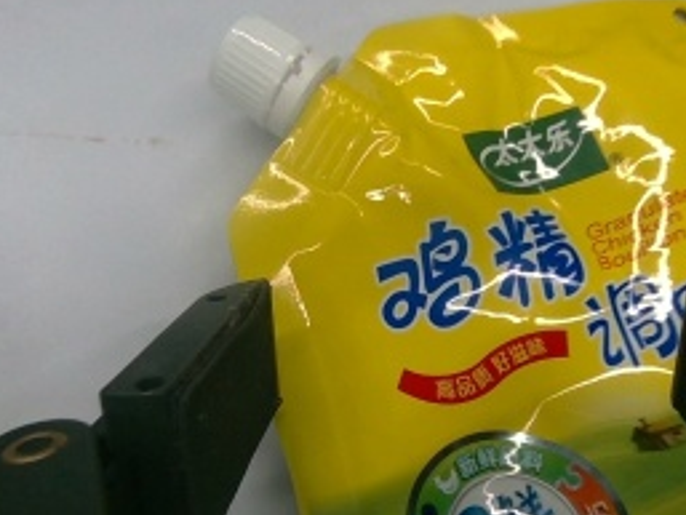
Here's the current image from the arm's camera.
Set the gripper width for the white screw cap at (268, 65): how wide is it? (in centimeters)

2.2 centimeters

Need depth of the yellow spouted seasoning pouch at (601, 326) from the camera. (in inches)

5.0 inches

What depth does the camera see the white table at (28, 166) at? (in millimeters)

133 millimeters

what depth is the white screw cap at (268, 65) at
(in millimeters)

121 millimeters

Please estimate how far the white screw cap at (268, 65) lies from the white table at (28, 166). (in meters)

0.063 meters

